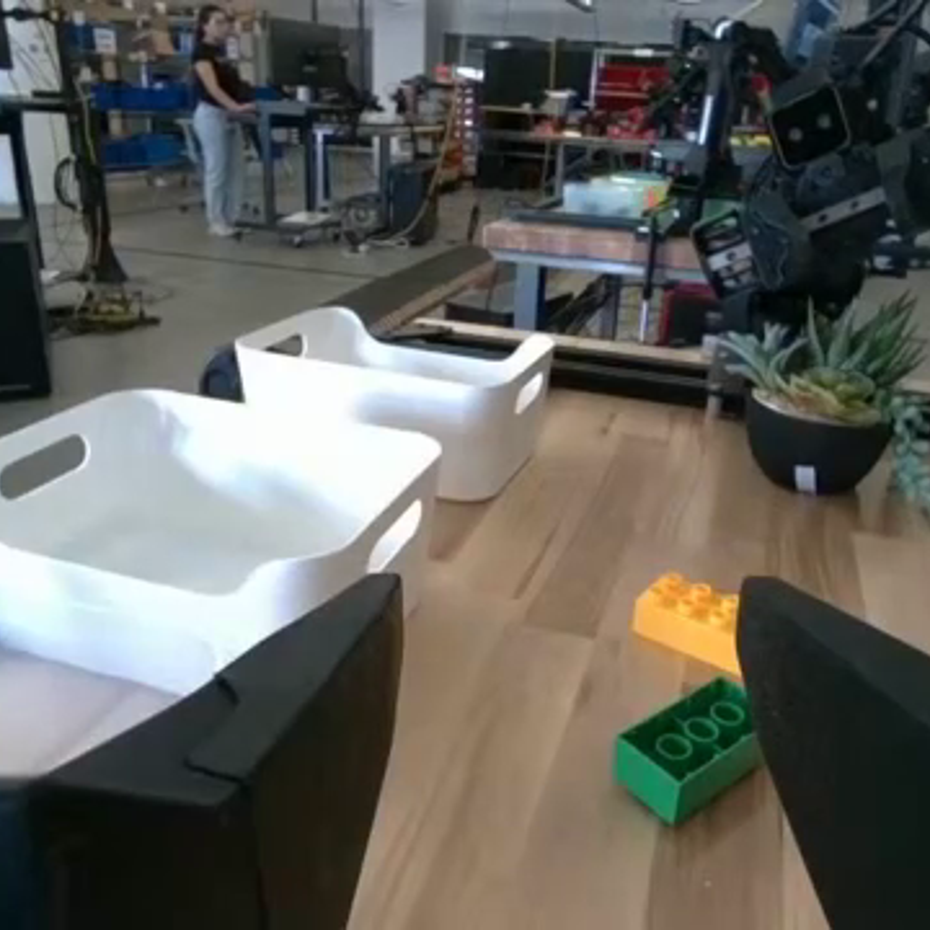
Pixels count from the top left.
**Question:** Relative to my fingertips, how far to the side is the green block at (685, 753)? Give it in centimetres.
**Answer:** Right by 5.5 centimetres.

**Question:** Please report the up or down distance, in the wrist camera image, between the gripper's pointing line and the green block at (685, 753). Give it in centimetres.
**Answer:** Down by 14.9 centimetres.

